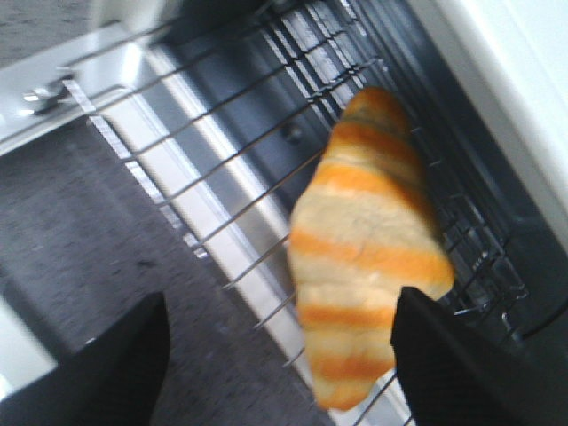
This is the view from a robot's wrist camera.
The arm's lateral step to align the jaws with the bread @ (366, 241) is 3.4 cm to the right.
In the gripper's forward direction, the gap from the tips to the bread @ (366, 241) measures 6.8 cm.
